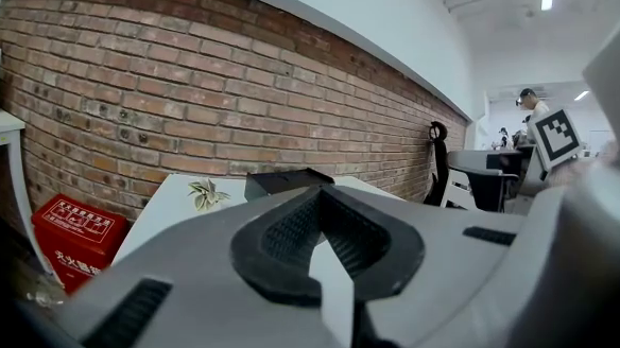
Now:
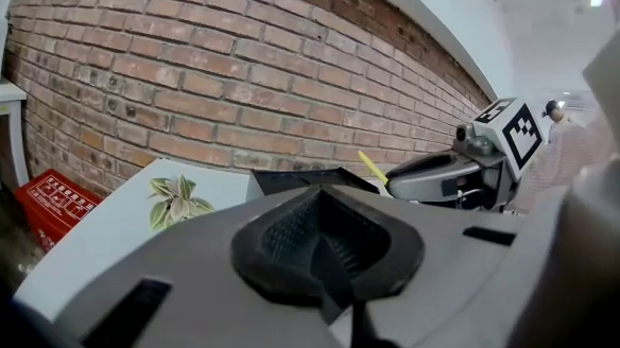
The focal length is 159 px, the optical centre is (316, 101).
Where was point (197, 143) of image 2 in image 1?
[201, 159]
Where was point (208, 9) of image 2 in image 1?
[201, 56]
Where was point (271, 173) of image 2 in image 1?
[261, 175]
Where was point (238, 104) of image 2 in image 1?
[230, 128]
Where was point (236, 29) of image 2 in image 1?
[225, 72]
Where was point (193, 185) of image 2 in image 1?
[214, 186]
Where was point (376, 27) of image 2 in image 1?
[331, 59]
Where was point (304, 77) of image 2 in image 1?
[277, 104]
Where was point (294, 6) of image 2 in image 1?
[267, 51]
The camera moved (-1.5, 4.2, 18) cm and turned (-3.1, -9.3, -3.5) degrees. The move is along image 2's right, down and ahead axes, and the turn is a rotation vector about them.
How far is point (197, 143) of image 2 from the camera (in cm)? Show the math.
In image 1: (201, 159)
Lens distortion: too large to triangulate
Depth by eye ≈ 35.6 cm
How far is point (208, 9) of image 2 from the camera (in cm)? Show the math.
In image 1: (201, 56)
Lens distortion: too large to triangulate
Depth by eye ≈ 35.1 cm
